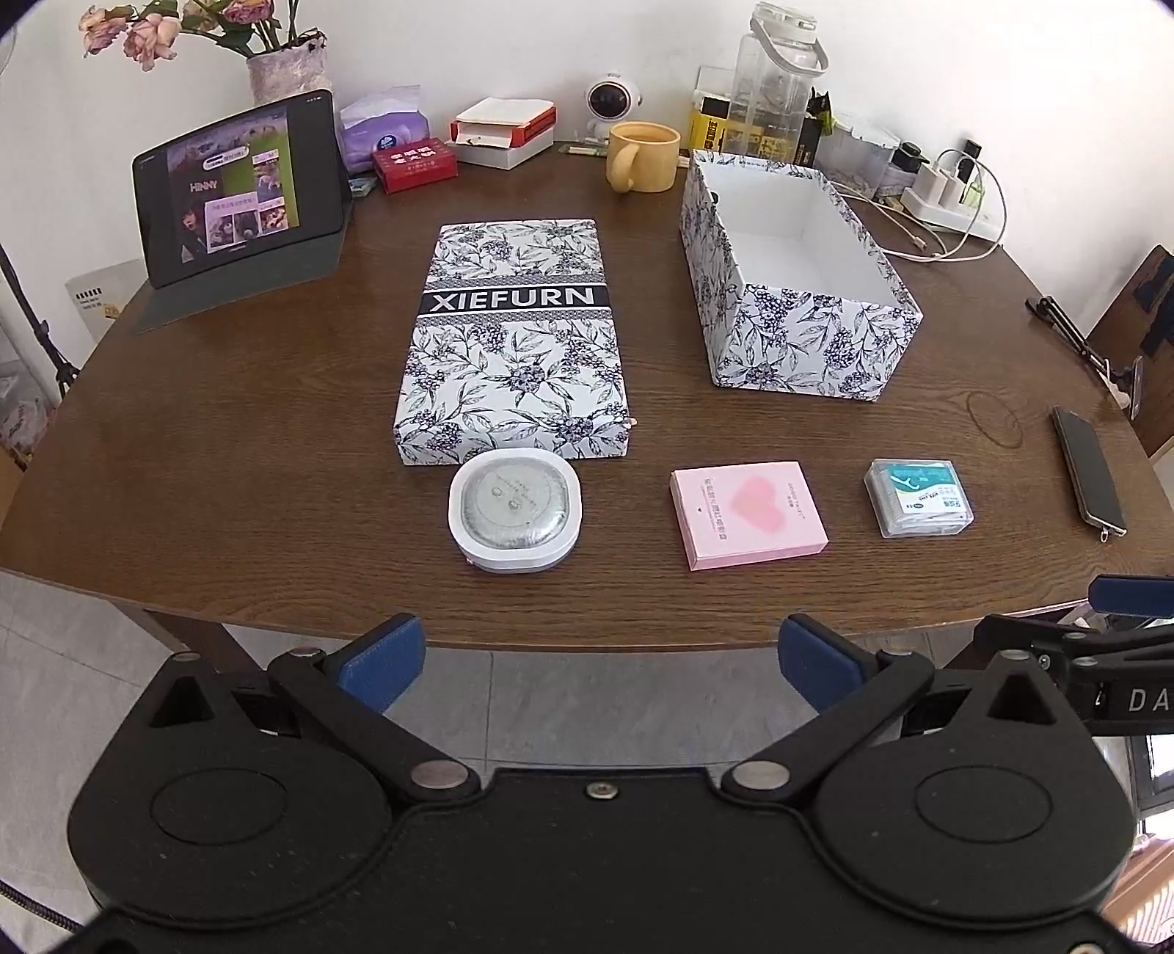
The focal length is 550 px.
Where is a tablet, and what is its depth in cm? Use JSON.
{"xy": [235, 195], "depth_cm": 48.6}
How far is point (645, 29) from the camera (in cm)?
60.3
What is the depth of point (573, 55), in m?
0.639
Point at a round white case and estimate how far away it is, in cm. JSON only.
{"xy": [515, 511], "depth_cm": 31.6}
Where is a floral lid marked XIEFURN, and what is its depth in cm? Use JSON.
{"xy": [517, 340], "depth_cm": 39.8}
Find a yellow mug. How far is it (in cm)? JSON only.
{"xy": [644, 155], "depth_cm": 59.4}
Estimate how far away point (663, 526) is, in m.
0.357
